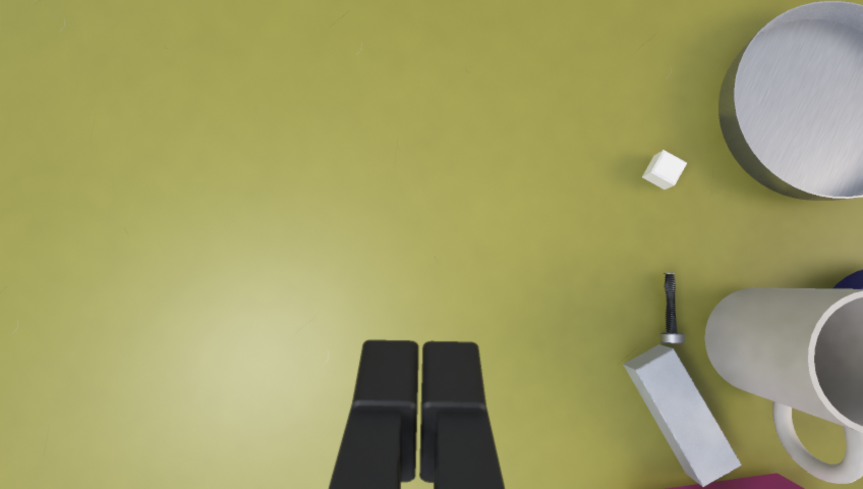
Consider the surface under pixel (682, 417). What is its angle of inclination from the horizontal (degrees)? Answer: 0
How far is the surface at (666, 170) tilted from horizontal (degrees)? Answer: 1
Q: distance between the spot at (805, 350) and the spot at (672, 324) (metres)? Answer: 0.091
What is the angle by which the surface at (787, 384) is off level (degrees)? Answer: 90
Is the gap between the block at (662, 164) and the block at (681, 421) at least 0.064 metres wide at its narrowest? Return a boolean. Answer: True
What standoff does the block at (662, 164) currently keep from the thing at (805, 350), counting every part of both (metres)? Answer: 0.087
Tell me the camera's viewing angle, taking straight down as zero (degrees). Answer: 5
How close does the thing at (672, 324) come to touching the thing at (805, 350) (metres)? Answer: 0.018
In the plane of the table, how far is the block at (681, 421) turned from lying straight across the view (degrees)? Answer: 61
